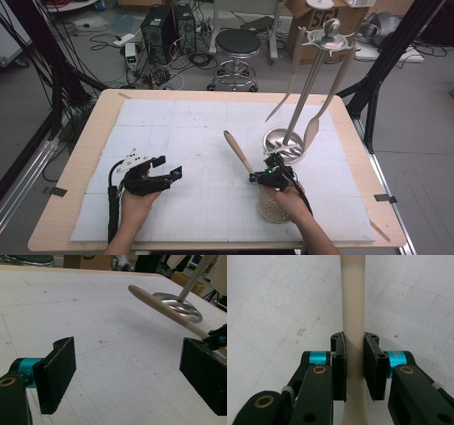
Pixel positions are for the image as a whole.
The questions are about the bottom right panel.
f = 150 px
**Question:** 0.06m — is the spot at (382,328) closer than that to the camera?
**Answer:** no

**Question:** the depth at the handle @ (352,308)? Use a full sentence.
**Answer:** The handle @ (352,308) sits 9.0cm from the camera.

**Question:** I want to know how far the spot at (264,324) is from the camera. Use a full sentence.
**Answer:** The z-distance from the camera to the spot at (264,324) is 16.0cm.

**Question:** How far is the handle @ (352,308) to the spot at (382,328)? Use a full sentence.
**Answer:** Taking depth into account, the handle @ (352,308) and the spot at (382,328) are 4.2cm apart.

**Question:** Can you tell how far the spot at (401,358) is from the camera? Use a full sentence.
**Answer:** The spot at (401,358) appears at a camera distance of 7.8cm.

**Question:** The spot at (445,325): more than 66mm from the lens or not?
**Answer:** yes

